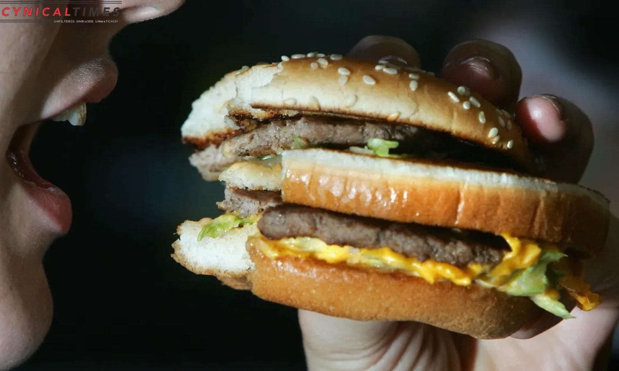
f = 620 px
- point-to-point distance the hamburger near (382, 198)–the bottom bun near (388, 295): 2.3 cm
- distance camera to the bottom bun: 14.5 cm
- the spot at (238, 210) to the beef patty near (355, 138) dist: 4.2 cm
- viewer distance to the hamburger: 14.1 cm
